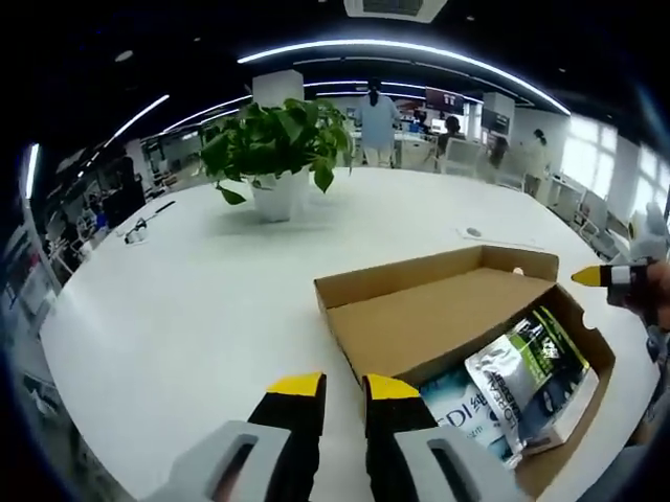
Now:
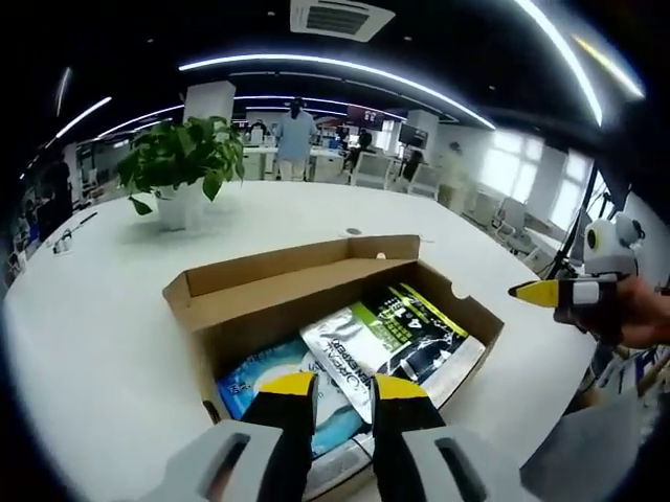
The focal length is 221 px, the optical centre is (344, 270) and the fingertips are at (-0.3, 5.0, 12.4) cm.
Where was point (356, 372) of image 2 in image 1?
[511, 405]
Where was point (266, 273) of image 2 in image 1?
[405, 283]
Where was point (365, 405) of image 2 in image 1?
[514, 437]
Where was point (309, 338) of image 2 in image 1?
[474, 370]
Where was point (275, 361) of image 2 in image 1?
[439, 395]
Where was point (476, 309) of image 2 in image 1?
[598, 340]
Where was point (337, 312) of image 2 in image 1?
[497, 340]
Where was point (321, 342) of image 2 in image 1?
[485, 374]
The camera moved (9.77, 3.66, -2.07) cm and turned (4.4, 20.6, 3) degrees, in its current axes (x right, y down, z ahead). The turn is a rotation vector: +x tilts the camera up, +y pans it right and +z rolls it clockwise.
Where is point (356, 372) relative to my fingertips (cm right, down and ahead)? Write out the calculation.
In image 1: (511, 405)
Lens distortion: too large to triangulate
Depth ≈ 19.3 cm
Right of the camera ≈ 1.1 cm
Down from the camera ≈ 9.7 cm
From the fingertips = (right, down, depth) - fingertips = (1.1, 9.7, 19.3) - (-0.3, 5.0, 12.4) = (1.4, 4.7, 6.9) cm
If I closed now, would that point be between the fingertips? no
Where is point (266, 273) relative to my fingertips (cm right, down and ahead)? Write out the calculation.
In image 1: (405, 283)
Lens distortion: too large to triangulate
Depth ≈ 32.4 cm
Right of the camera ≈ -12.0 cm
Down from the camera ≈ 0.4 cm
From the fingertips = (right, down, depth) - fingertips = (-12.0, 0.4, 32.4) - (-0.3, 5.0, 12.4) = (-11.7, -4.6, 20.0) cm
If I closed now, would that point be between the fingertips? no
